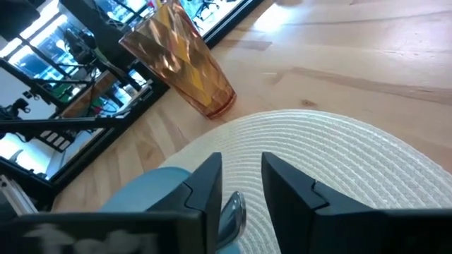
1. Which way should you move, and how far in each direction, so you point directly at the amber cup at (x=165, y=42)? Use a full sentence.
Pointing the fingers straight at the amber cup calls for a shift of 7.8 cm to the left and 5.3 cm up.
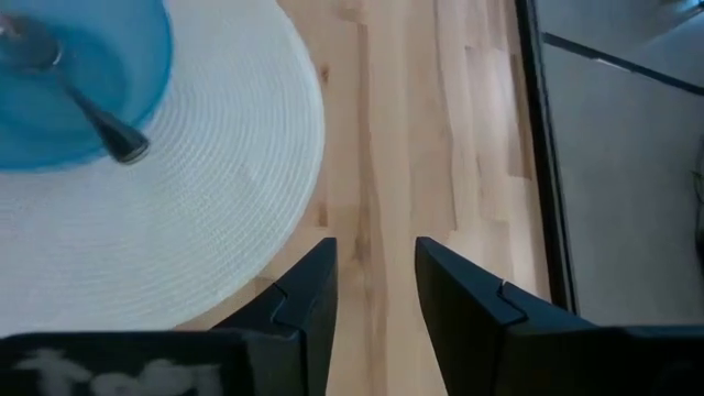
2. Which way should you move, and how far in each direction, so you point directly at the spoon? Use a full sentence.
Pointing the fingers straight at the spoon calls for a shift of 23.7 cm to the left and 6.6 cm up.
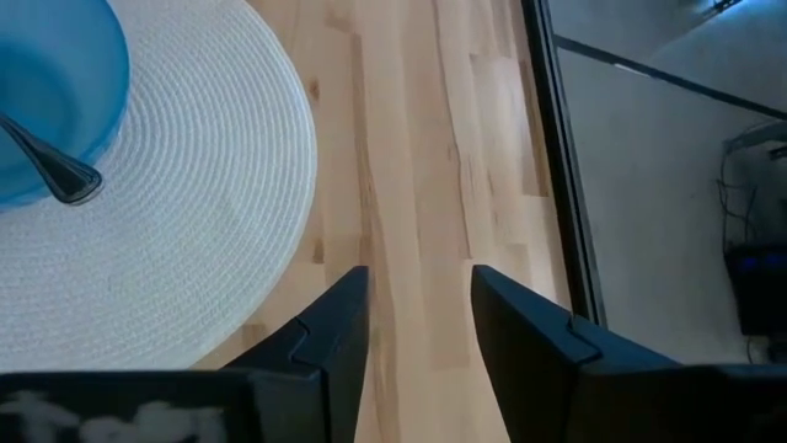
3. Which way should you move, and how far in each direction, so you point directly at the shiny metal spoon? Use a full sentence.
Pointing the fingers straight at the shiny metal spoon calls for a shift of 16.5 cm to the left and 0.7 cm up.
